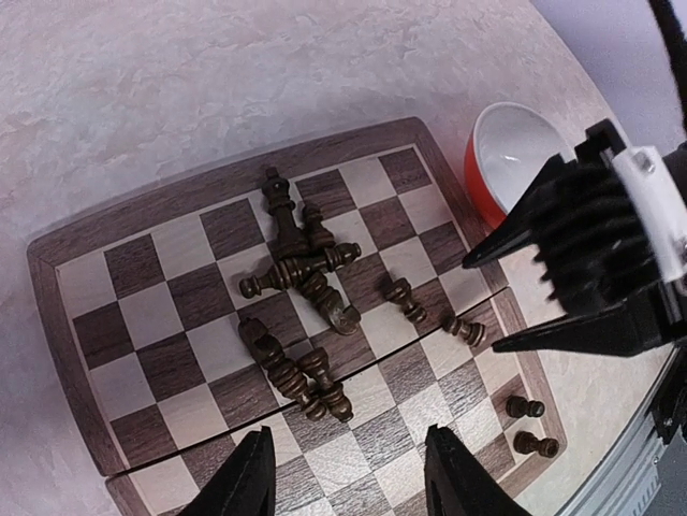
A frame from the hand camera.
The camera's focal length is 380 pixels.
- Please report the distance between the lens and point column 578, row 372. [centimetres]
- 28.6 centimetres
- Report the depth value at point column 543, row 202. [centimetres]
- 8.1 centimetres
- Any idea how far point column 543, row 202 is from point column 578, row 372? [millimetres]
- 286 millimetres
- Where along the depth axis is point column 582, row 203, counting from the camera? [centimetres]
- 7.5 centimetres
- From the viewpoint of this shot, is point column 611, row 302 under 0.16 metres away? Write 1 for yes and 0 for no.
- 1
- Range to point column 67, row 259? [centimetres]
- 17.9 centimetres
